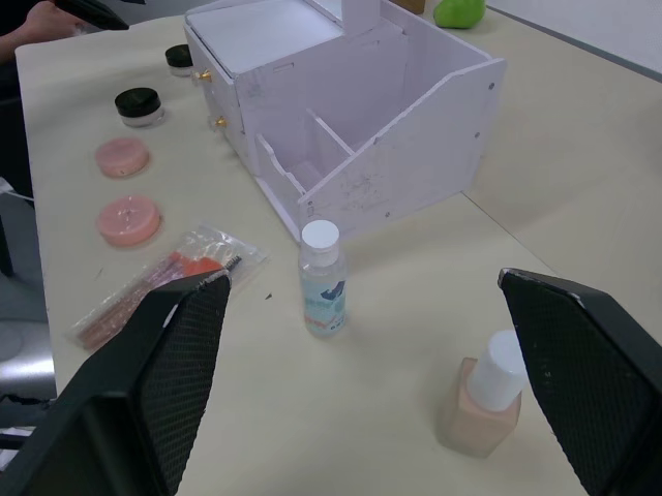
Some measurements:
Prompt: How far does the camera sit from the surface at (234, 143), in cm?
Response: 44.6 cm

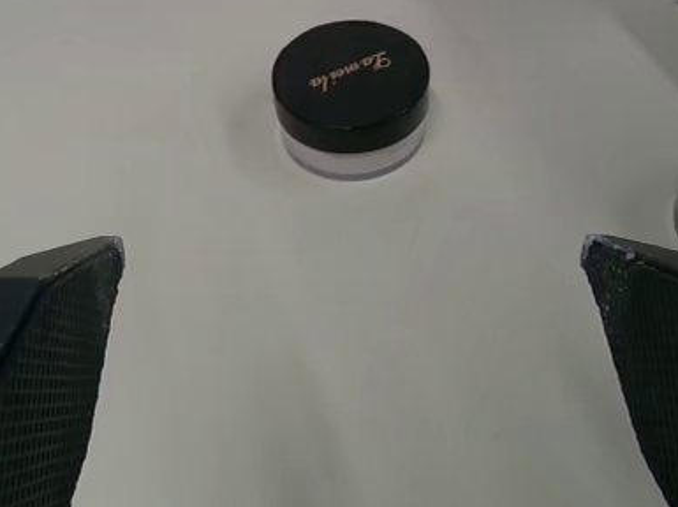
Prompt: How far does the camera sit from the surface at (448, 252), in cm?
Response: 21.6 cm

